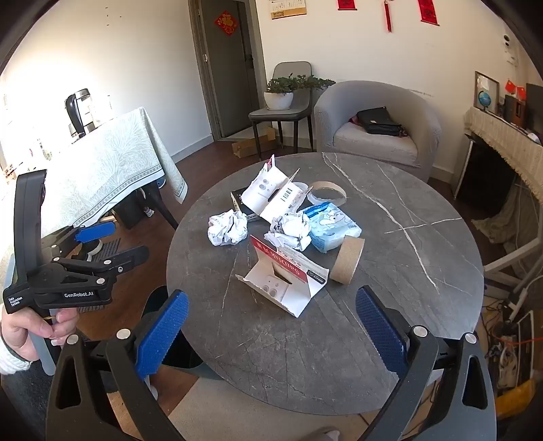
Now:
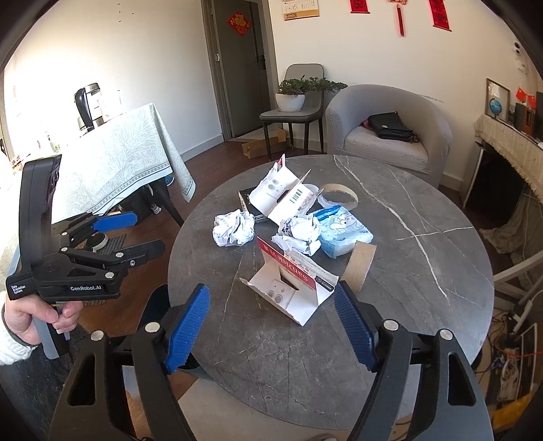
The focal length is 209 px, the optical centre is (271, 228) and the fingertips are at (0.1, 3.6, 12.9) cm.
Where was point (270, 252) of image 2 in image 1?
[264, 249]
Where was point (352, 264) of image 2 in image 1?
[341, 257]
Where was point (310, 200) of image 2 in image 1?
[300, 198]
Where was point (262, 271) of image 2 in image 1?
[257, 267]
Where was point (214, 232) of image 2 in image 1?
[209, 233]
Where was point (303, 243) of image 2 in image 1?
[295, 239]
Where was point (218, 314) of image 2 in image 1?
[216, 310]
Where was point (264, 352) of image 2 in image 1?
[262, 344]
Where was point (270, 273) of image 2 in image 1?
[264, 269]
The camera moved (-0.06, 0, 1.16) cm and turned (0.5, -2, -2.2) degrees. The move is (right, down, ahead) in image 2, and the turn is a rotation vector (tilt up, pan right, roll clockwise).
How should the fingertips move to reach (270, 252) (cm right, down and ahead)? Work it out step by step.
Same point in image 1: (264, 249)
Lens distortion: small
Corrected for the turn = (264, 249) rotated by (-0.5, 2, 2.2) degrees = (270, 251)
Disparity in y = 251 - 252 = -1 px, too small to triangulate
Estimated depth ≈ 19.3 cm
Right of the camera = (x - centre x) × depth / focal length = (270 - 271) × 19.3 / 209 = -0.1 cm
Down from the camera = (y - centre y) × depth / focal length = (252 - 228) × 19.3 / 209 = 2.2 cm
From the fingertips = (right, down, depth) - fingertips = (-0.1, 2.2, 19.3) - (0.1, 3.6, 12.9) = (-0.2, -1.4, 6.4) cm
Is that point where the fingertips would close? no
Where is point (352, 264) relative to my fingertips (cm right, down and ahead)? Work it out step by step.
Same point in image 1: (341, 257)
Lens distortion: small
Corrected for the turn = (341, 257) rotated by (-0.5, 2, 2.2) degrees = (348, 262)
Disparity in x = 348 - 352 = -4 px, too small to triangulate
Estimated depth ≈ 17.9 cm
Right of the camera ≈ 7.5 cm
Down from the camera ≈ 3.2 cm
From the fingertips = (right, down, depth) - fingertips = (7.5, 3.2, 17.9) - (0.1, 3.6, 12.9) = (7.4, -0.4, 5.0) cm
Is that point where the fingertips would close? no
